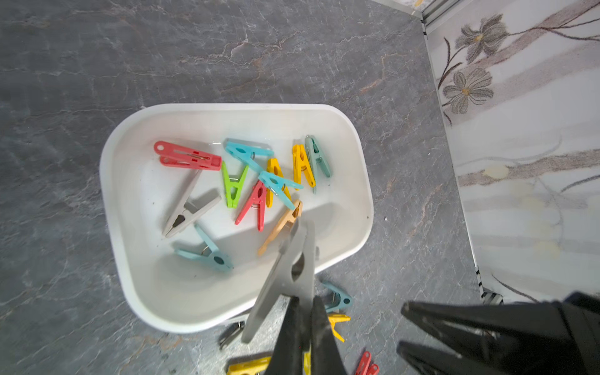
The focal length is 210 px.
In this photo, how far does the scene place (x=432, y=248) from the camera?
0.429 meters

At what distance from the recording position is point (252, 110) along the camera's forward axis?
0.634 feet

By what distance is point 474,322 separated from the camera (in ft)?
0.404

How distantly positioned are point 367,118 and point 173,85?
0.293 m

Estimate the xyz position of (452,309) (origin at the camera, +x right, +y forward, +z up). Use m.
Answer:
(0.094, 0.134, -0.074)

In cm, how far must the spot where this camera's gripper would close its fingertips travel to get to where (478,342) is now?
11.1

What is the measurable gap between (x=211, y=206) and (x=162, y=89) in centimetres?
12.2

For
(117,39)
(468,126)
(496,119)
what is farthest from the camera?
(468,126)

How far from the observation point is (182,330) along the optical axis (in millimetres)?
149

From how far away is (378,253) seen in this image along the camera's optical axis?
1.142ft

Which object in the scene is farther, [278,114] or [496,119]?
[496,119]

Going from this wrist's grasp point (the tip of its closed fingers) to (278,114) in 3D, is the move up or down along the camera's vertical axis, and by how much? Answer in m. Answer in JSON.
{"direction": "up", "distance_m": 0.119}

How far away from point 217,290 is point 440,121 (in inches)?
22.17

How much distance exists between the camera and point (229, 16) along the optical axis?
0.847ft

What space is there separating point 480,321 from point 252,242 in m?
0.201

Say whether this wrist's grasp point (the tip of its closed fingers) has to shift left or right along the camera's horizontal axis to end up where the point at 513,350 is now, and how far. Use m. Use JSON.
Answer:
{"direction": "right", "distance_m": 0.115}

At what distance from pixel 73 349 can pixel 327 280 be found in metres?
0.247

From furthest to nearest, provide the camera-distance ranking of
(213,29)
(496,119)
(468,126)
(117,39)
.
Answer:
(468,126)
(496,119)
(213,29)
(117,39)

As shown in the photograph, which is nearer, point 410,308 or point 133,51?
point 410,308

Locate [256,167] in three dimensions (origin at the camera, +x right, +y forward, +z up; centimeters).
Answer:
(-5.5, 24.1, 1.9)

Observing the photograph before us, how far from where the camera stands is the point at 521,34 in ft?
1.435

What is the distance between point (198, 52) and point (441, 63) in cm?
61.3

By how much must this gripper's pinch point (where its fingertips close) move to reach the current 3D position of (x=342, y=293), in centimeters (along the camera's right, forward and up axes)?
(5.2, 19.1, -8.8)

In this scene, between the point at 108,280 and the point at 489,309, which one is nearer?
the point at 489,309

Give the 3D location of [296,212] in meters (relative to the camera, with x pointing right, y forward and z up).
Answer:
(-0.010, 0.263, -0.032)

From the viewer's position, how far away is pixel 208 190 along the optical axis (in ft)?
0.727

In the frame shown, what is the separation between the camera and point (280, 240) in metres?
0.255
